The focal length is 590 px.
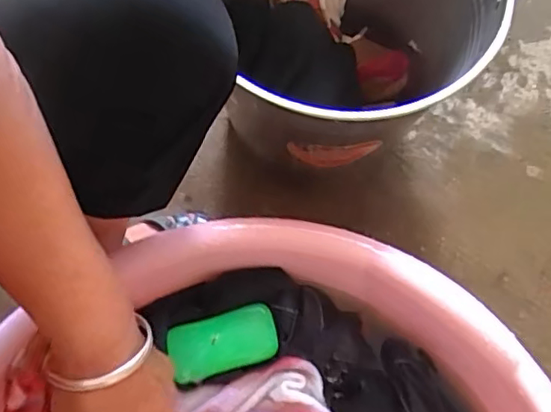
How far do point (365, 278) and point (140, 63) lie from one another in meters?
0.288

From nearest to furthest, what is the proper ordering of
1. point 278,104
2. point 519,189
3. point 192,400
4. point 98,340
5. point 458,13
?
1. point 98,340
2. point 278,104
3. point 192,400
4. point 458,13
5. point 519,189

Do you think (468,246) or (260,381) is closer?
(260,381)

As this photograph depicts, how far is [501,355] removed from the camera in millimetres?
514

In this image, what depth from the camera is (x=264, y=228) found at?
0.548 metres

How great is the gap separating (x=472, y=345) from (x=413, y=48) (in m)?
0.408

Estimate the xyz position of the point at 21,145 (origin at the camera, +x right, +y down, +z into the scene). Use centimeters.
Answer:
(-12.5, -3.0, 29.3)

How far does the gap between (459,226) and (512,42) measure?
1.067ft

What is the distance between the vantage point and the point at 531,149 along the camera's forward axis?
83.5 cm

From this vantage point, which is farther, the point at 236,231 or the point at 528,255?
the point at 528,255

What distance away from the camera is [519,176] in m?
0.821

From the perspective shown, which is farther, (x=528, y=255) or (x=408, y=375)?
(x=528, y=255)

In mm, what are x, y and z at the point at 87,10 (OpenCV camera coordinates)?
(-112, -117, 350)

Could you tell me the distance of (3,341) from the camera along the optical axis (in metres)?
0.522

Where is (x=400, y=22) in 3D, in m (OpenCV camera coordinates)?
(0.174, -0.255, 0.803)

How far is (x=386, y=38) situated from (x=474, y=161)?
217 millimetres

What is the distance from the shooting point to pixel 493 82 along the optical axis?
86.5cm

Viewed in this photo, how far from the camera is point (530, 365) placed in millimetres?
520

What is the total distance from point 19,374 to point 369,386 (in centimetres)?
30.6

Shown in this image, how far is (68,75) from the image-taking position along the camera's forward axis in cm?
38.4

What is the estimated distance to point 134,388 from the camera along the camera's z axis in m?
0.362

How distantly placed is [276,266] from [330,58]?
305 millimetres

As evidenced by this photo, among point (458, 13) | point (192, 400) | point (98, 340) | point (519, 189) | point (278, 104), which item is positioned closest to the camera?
point (98, 340)
